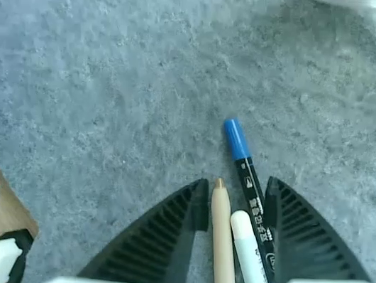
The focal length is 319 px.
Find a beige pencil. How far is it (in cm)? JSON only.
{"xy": [222, 243], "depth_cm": 17.7}
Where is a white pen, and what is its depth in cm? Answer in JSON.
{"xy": [246, 250], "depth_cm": 17.4}
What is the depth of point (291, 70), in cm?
20.6
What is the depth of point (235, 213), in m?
0.180
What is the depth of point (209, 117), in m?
0.199
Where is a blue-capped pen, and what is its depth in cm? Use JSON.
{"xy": [237, 141], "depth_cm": 18.8}
